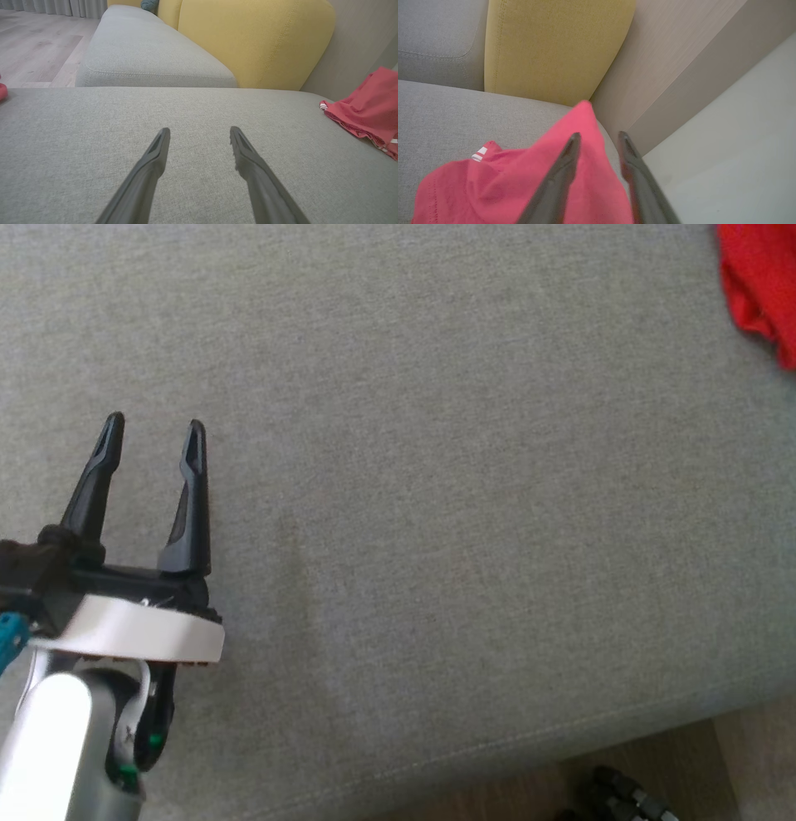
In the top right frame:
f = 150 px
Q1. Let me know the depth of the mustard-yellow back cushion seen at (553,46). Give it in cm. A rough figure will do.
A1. approx. 34cm

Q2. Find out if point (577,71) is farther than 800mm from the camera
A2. nope

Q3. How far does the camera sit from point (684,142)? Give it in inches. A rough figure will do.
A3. approx. 18in

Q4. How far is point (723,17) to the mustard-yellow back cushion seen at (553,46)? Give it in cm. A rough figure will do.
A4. approx. 33cm

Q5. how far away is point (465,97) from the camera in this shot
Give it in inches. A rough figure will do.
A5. approx. 10in

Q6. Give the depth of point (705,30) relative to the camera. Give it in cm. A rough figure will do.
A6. approx. 27cm

